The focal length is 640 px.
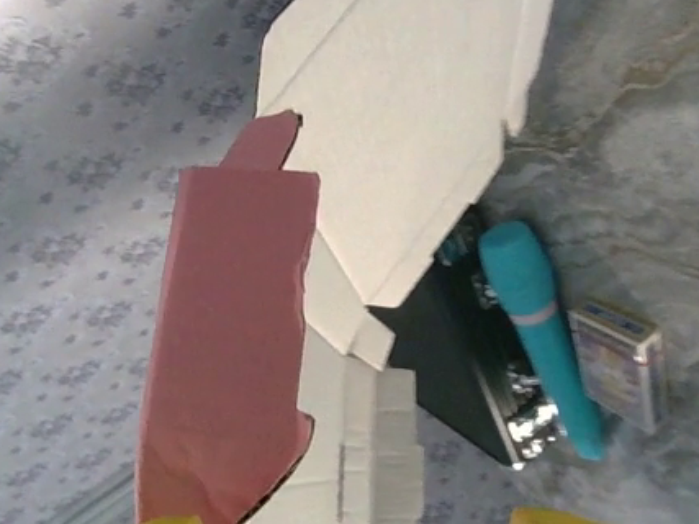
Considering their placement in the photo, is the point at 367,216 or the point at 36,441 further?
the point at 36,441

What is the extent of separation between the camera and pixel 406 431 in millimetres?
355

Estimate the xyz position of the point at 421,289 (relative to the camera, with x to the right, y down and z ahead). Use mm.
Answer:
(59, 23, 524)

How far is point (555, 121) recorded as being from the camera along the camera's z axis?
1.264ft

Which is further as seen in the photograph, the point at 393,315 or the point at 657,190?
the point at 393,315

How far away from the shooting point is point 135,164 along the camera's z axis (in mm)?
585

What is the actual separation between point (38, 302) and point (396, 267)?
42.1cm

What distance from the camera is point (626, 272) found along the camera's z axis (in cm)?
40.5

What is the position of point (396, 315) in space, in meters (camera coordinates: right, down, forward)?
(0.045, 0.051, 0.611)

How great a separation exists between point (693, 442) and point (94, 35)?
0.53m

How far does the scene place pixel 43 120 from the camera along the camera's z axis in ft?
1.66

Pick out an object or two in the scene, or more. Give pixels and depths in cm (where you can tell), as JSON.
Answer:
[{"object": "paper box", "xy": [398, 121]}, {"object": "small pale block", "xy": [619, 362], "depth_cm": 42.9}]

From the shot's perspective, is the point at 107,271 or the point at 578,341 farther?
the point at 107,271

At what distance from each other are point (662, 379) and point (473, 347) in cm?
15.1

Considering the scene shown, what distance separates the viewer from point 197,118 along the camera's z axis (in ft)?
1.95

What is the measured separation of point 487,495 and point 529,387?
34.9 cm

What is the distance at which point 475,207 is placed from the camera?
49.9 centimetres

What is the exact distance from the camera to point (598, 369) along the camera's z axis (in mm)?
457
